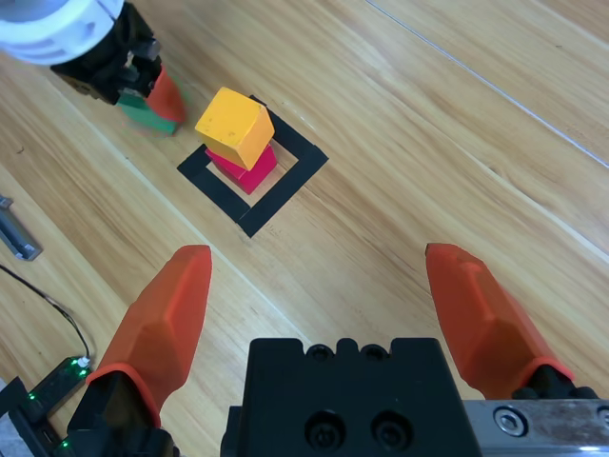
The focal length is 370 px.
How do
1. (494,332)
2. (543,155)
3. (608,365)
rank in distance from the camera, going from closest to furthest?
(494,332) → (608,365) → (543,155)

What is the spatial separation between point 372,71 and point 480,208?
164mm

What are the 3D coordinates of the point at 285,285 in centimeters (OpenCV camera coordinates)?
(-1.6, 4.2, 32.2)

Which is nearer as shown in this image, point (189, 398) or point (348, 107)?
point (189, 398)

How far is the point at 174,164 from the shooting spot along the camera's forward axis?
35.6 centimetres

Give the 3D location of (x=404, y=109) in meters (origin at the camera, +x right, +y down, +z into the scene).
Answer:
(0.094, -0.118, 0.348)

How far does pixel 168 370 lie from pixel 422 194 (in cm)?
27.6

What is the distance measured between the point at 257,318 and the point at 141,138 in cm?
21.0

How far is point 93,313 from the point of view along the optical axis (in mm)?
330

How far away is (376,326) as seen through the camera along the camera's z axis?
0.308 metres

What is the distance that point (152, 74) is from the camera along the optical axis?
0.278m

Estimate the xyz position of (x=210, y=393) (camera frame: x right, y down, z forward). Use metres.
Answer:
(-0.078, 0.130, 0.307)

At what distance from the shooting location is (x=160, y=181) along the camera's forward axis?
1.159 ft

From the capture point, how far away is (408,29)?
14.47 inches

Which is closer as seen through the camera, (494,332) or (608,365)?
(494,332)

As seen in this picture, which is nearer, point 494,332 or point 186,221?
point 494,332

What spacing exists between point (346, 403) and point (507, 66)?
38.5cm

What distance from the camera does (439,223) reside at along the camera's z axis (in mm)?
323

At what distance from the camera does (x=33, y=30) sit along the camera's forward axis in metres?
0.200

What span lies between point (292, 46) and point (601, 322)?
1.210 feet

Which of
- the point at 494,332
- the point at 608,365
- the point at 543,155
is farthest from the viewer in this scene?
the point at 543,155

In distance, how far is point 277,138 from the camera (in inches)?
13.88

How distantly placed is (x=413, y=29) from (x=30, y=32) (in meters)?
0.319
